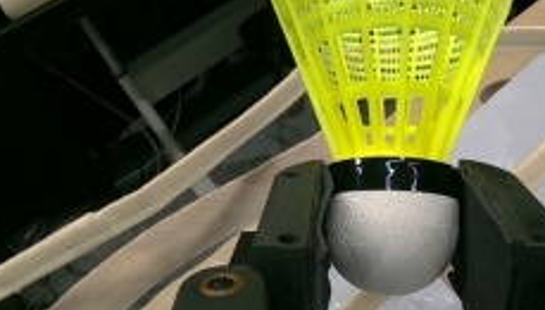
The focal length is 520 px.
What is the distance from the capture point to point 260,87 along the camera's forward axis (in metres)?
1.987

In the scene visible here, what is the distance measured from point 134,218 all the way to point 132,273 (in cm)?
6.3

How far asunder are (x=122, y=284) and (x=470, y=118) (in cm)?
34.5

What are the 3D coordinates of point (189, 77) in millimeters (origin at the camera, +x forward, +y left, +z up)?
(1633, 240, 227)

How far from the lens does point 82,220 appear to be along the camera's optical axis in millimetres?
201

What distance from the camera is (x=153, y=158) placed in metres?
1.804

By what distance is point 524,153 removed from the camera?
0.406 m

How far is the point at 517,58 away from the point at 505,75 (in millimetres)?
31

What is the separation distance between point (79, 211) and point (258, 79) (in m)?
0.776

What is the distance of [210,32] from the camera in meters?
1.533

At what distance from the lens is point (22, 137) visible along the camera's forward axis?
158.9 cm

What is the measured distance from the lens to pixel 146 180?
5.837 ft

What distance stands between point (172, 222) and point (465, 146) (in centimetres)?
28.6

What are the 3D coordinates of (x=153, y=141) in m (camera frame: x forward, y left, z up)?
(1.854, 0.394, 0.039)

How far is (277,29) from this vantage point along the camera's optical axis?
127.3 centimetres

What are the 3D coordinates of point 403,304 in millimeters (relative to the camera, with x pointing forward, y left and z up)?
(349, -92, -105)

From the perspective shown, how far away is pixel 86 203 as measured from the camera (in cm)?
176.2

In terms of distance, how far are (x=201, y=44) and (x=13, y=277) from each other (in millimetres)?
1423
